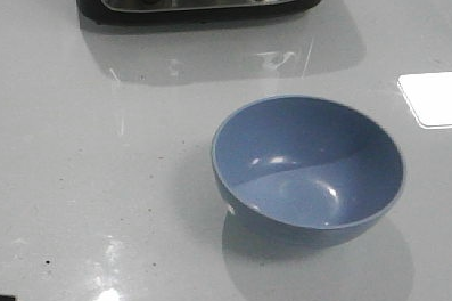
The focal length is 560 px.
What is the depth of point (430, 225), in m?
0.42
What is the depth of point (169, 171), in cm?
46.8
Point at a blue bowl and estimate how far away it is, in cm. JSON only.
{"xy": [310, 172], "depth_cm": 45.2}
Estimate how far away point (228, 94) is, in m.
0.53
